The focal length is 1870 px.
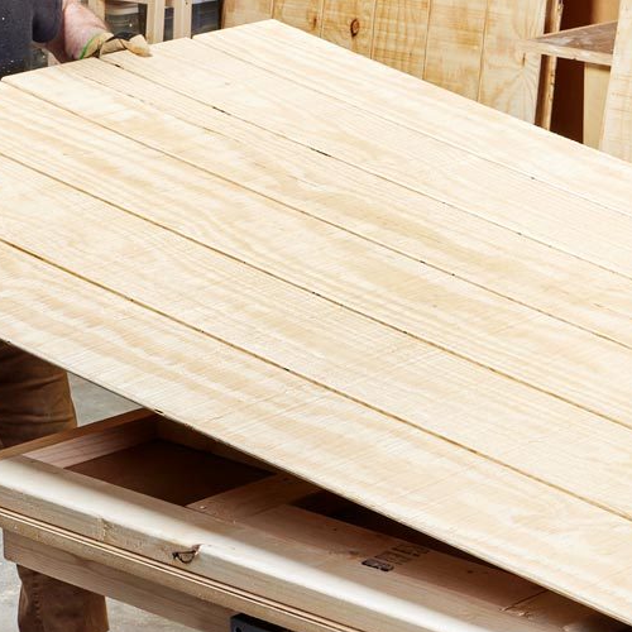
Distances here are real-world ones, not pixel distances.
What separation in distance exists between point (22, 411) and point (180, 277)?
0.98 m

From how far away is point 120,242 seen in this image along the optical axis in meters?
2.52

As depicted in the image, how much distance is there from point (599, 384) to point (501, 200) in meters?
0.64

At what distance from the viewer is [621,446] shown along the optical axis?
7.23 ft

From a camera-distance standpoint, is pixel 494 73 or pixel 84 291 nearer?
pixel 84 291

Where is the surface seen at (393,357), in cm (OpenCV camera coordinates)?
(10, 5, 235)

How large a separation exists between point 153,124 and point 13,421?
2.28ft

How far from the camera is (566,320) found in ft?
8.32

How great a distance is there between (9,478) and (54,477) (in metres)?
0.06

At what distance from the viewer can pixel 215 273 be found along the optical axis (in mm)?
2486

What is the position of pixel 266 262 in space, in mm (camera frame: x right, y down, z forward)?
(-69, -74, 2556)

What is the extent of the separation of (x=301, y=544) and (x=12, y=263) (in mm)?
539

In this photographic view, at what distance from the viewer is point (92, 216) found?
2579mm

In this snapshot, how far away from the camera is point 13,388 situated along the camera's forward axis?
3.32 meters

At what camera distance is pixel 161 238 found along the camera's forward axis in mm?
2556

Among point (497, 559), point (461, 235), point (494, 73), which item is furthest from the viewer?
point (494, 73)

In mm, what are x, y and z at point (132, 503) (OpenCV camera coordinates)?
(-225, 229, 2274)

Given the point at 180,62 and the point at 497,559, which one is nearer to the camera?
the point at 497,559

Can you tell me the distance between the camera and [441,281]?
259 centimetres

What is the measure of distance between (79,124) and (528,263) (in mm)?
734

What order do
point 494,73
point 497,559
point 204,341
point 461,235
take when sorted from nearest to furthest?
point 497,559 → point 204,341 → point 461,235 → point 494,73

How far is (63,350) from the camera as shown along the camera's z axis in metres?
2.25

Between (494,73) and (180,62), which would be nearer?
(180,62)
